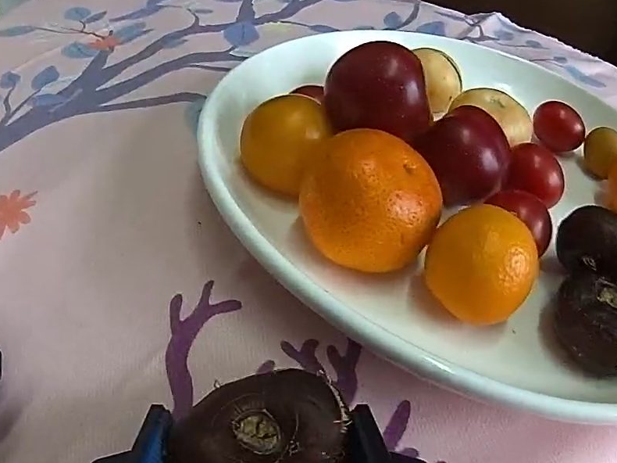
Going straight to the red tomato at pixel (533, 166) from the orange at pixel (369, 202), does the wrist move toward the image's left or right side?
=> right
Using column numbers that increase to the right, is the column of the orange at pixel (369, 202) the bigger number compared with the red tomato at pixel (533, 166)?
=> no
